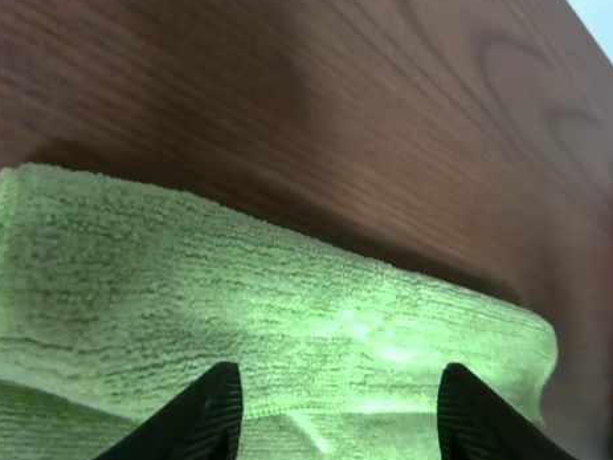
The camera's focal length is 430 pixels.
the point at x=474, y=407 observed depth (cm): 7
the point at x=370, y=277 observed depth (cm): 19
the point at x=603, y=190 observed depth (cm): 40
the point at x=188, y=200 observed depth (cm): 15
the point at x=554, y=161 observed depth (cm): 34
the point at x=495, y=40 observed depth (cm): 29
